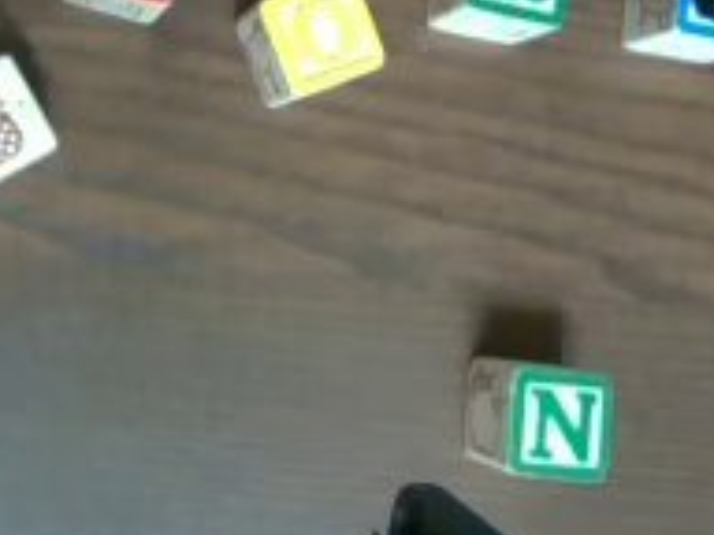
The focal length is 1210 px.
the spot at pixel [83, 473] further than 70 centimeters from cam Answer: Nope.
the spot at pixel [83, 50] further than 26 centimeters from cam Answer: Yep.
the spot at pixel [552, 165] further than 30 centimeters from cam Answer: Yep.
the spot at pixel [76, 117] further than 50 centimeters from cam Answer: Nope.
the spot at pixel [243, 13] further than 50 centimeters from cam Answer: Nope.
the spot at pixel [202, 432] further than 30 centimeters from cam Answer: Yep.
